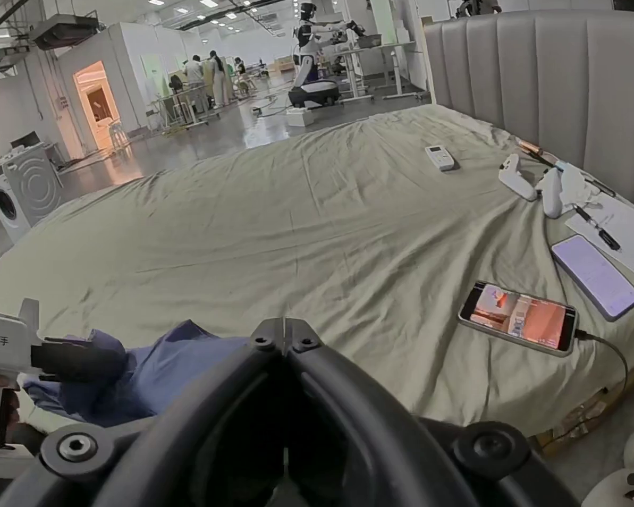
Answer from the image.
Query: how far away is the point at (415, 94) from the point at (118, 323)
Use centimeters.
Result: Straight line: 394.2 cm.
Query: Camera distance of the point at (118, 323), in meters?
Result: The depth is 0.444 m.
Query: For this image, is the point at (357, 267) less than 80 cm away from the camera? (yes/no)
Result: yes
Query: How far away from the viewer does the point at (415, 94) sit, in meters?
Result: 3.352 m or so.
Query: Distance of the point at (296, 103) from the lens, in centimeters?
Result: Close to 382.6 cm.
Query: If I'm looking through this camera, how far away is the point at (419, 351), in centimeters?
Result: Approximately 33.4 cm.
